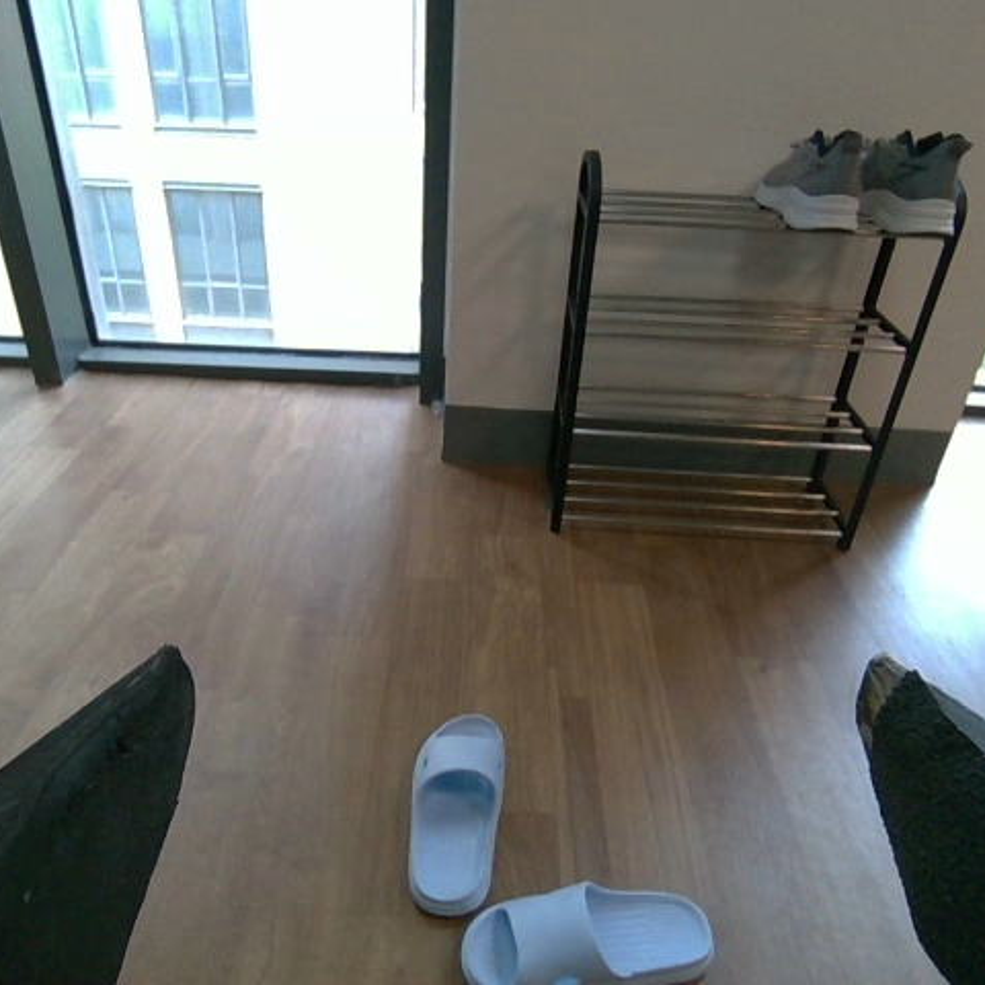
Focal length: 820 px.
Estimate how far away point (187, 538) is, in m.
1.18
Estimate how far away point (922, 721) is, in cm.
8.7
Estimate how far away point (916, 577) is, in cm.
113.4
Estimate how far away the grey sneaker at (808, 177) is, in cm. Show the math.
True size ≈ 11.3 cm
Edge pixels: (806, 229), (811, 138)
Size in pixels = √((811 − 806)² + (229 − 138)²) = 91 px
Depth = focal length × true size ÷ size in pixels = 820 × 11.3 ÷ 91 = 101.8 cm
